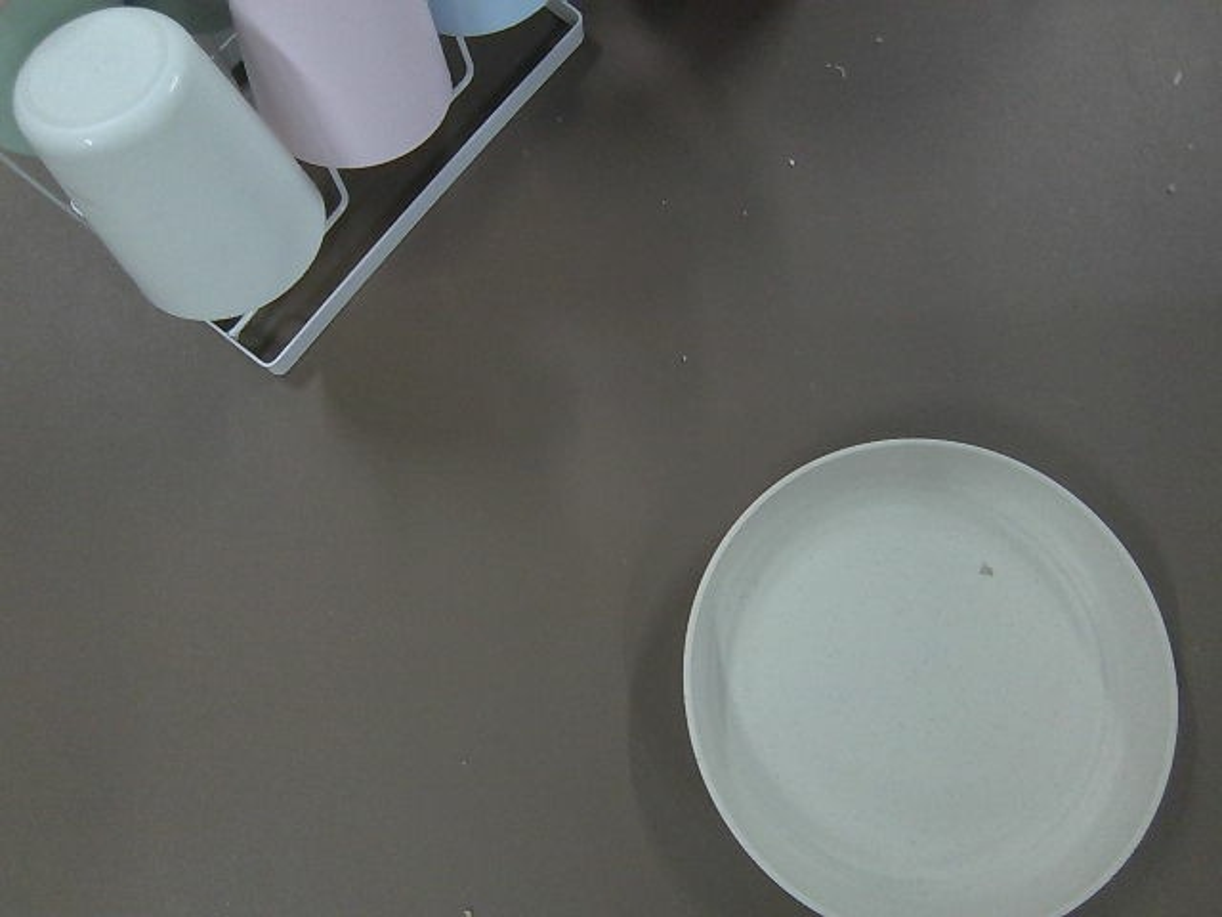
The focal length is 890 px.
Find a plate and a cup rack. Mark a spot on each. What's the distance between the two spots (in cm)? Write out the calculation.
Plate: at (934, 677), depth ≈ 37.9 cm
Cup rack: at (289, 344), depth ≈ 40.6 cm
Difference in the image plane ≈ 32.0 cm
Depth difference = 40.6 − 37.9 = 2.7 cm
Straight-line distance = √(difference in the image plane² + depth difference²) = √(32.0² + 2.7²) = 32.1 cm
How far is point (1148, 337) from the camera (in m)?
0.408
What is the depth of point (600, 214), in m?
0.424
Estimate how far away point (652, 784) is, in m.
0.376
